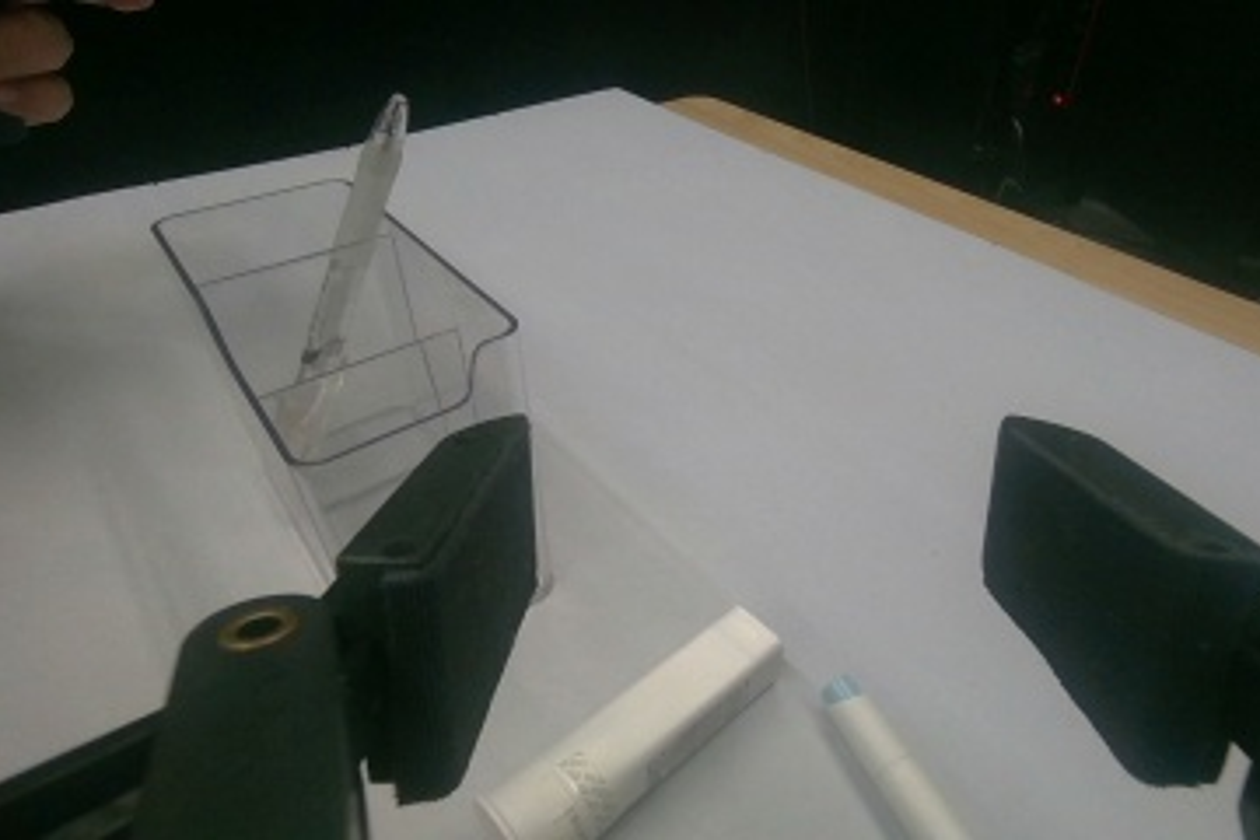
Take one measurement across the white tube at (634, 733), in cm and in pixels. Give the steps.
True size ~ 2.3 cm
Opposite edges: (612, 704), (667, 776)
Apparent size = sqrt((667 - 612)**2 + (776 - 704)**2) = 91 px
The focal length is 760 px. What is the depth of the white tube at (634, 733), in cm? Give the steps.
Distance from the camera = focal length * true size / apparent size = 760 * 2.3 / 91 = 19.2 cm
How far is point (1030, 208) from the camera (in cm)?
213.1
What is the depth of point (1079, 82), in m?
1.929
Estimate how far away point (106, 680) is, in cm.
22.3
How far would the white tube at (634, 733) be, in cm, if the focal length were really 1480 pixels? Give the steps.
Distance from the camera = focal length * true size / apparent size = 1480 * 2.3 / 91 = 37.4 cm
